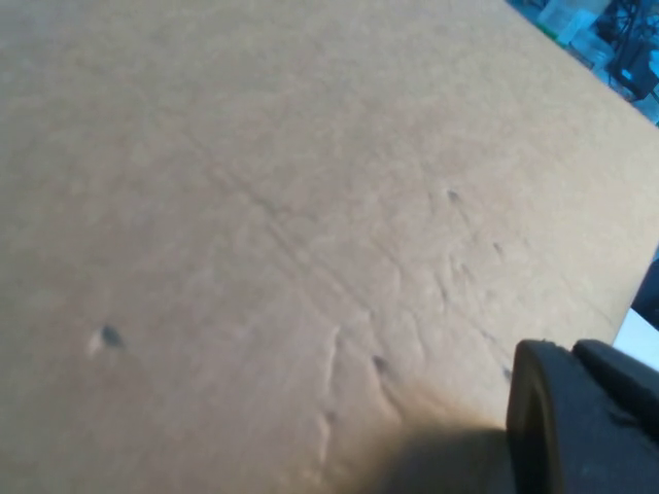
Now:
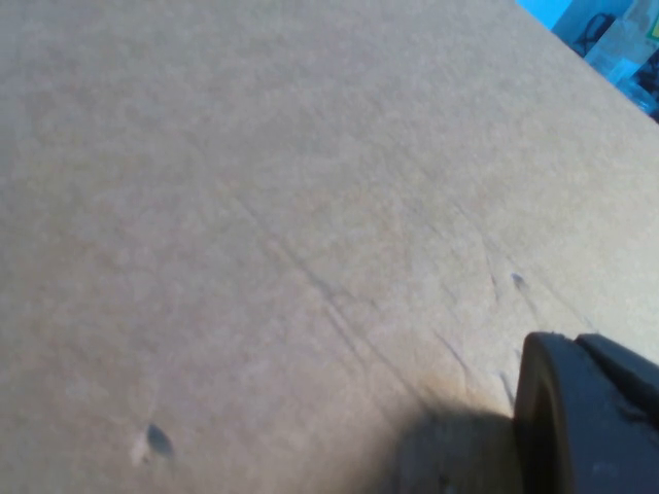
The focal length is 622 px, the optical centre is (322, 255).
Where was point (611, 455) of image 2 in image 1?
on the gripper
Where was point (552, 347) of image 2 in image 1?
on the gripper
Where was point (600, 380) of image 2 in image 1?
on the gripper
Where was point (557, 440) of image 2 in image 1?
on the gripper
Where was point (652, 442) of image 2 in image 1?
on the gripper
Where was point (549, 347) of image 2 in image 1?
on the gripper
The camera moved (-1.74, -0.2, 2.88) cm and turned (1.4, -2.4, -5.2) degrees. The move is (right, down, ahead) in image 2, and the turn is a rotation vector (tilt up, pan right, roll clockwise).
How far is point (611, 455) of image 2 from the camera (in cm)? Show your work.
Same point in image 1: it moves with the camera, so can't triangulate
Estimated depth ≈ 7.8 cm
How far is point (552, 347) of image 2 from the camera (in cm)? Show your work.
Same point in image 1: it moves with the camera, so can't triangulate
Estimated depth ≈ 10.3 cm
